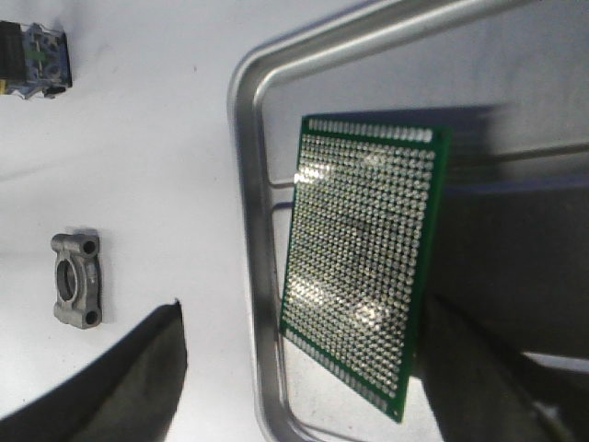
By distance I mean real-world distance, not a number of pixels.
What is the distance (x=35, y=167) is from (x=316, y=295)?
253mm

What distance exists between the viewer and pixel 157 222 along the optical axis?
22.6cm

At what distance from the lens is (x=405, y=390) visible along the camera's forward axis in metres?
0.120

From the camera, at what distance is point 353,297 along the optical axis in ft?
0.441

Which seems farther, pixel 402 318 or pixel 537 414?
pixel 402 318

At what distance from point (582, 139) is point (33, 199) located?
327 mm

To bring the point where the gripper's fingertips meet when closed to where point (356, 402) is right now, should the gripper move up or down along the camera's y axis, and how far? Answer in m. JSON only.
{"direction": "down", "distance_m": 0.033}

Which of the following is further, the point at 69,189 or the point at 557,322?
the point at 69,189

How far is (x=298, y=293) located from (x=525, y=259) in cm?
7.2

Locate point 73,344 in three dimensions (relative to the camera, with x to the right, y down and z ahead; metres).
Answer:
(-0.141, 0.087, 0.295)

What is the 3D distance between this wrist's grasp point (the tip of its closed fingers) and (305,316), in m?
0.039

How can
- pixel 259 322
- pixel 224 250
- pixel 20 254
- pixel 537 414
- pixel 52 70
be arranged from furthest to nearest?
pixel 20 254
pixel 52 70
pixel 224 250
pixel 259 322
pixel 537 414

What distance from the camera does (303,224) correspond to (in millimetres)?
155

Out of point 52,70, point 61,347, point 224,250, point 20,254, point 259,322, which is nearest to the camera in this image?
point 259,322

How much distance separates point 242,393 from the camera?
0.638 ft

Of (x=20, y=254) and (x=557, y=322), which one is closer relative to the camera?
(x=557, y=322)

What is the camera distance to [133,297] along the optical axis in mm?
244

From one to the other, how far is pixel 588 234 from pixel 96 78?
242 millimetres

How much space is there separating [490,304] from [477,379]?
44 mm

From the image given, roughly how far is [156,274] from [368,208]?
0.138 metres

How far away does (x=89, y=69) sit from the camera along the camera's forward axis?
25.6cm

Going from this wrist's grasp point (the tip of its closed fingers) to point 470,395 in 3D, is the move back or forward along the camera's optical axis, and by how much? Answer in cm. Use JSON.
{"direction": "back", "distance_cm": 2.9}

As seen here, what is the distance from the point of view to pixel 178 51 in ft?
0.672

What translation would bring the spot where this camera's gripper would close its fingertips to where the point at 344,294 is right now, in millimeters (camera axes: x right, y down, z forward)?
(13, -6, 21)

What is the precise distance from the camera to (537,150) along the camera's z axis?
0.372 ft

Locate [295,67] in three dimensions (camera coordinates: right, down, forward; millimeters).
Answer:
(1, -50, 160)

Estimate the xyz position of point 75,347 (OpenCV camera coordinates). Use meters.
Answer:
(-0.139, 0.088, 0.294)
